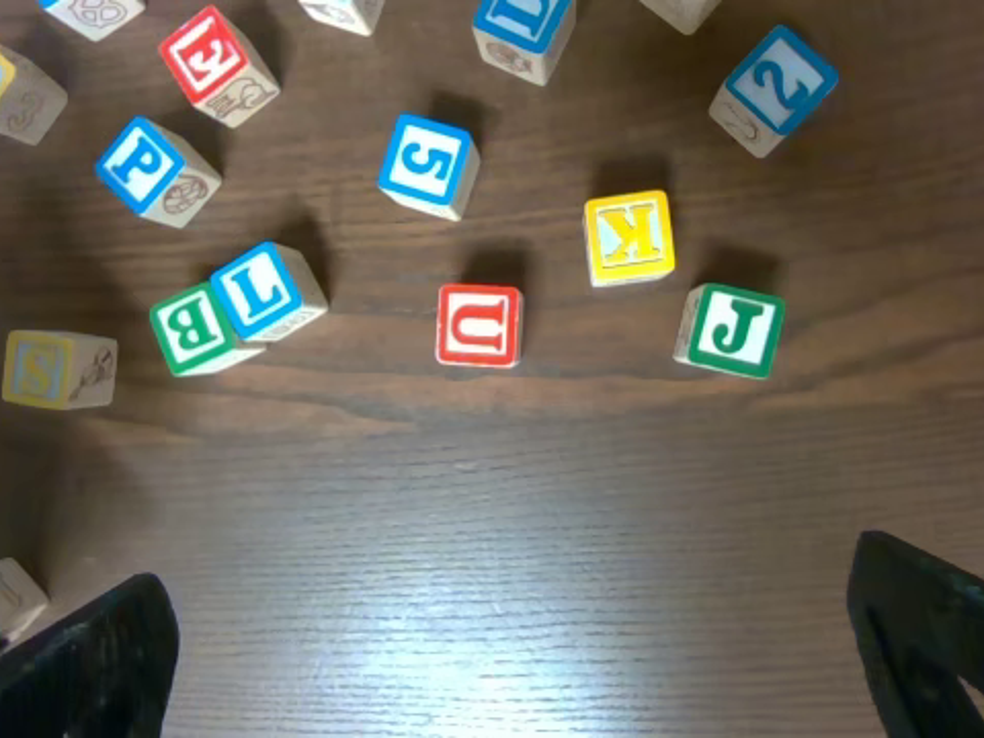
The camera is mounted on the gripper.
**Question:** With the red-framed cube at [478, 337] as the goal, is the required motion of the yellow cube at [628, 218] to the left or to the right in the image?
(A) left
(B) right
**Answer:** A

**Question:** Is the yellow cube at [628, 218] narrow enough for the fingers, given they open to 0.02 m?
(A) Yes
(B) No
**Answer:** B

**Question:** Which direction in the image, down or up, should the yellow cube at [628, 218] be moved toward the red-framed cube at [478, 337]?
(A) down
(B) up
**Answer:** A

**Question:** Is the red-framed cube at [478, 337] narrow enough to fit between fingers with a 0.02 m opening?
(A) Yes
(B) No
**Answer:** B

